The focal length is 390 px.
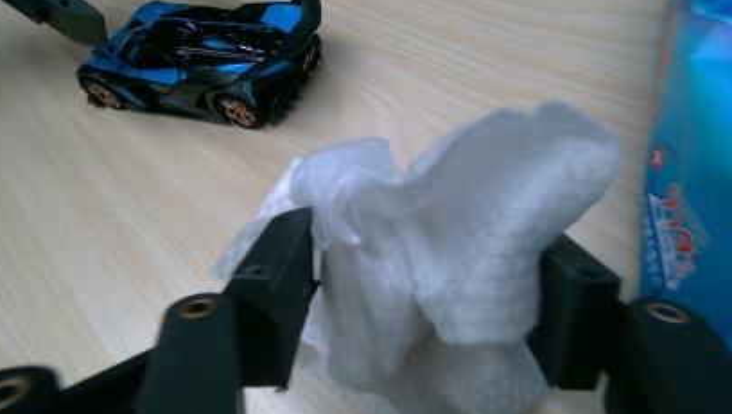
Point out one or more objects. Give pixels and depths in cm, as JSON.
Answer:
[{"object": "car", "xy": [203, 56], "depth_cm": 18.7}, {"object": "crumpled white wipe", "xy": [470, 199], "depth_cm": 8.8}]

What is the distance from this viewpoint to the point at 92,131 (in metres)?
0.212

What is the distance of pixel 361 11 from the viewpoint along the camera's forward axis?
0.747 feet

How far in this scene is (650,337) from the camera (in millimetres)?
58

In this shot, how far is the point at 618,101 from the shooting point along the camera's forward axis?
16.0 centimetres

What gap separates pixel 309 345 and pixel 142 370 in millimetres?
50

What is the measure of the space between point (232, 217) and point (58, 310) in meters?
0.076

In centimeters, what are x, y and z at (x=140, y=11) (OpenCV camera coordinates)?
(-12.9, -11.2, 22.2)

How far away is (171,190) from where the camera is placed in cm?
17.8

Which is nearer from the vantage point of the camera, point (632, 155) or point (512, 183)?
point (512, 183)

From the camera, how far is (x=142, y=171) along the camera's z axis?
18.8 centimetres

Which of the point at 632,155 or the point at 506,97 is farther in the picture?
the point at 506,97

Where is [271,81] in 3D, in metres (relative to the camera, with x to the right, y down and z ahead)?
(-0.042, -0.056, 0.173)

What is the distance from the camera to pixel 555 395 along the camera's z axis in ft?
0.293

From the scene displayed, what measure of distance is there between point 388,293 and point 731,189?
78 millimetres

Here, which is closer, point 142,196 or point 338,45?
point 142,196

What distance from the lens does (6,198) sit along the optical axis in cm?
19.5

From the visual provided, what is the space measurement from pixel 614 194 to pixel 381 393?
10.8 cm
